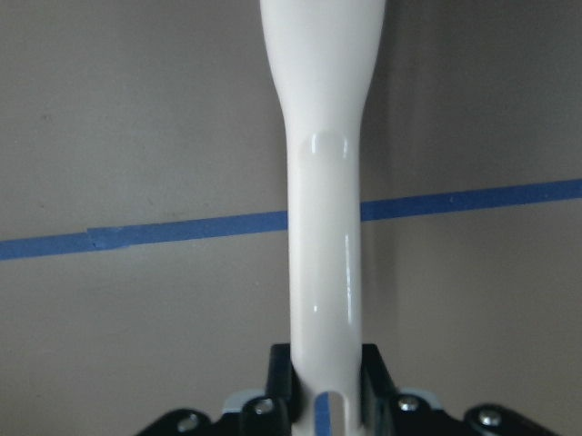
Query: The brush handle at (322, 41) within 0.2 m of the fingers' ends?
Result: yes
